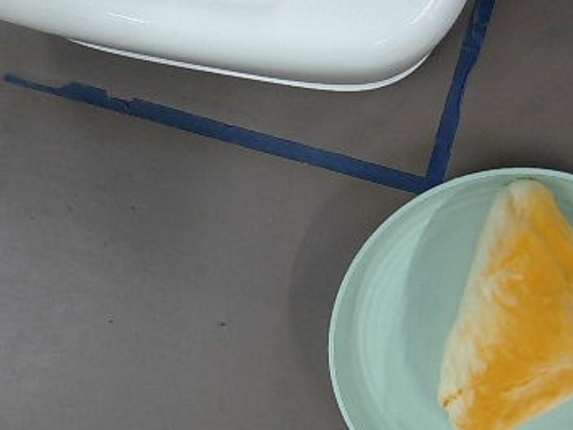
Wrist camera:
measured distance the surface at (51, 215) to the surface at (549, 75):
29.0 cm.
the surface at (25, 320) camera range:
45.2 cm.
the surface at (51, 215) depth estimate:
44.1 cm.
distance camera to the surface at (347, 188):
42.2 cm.
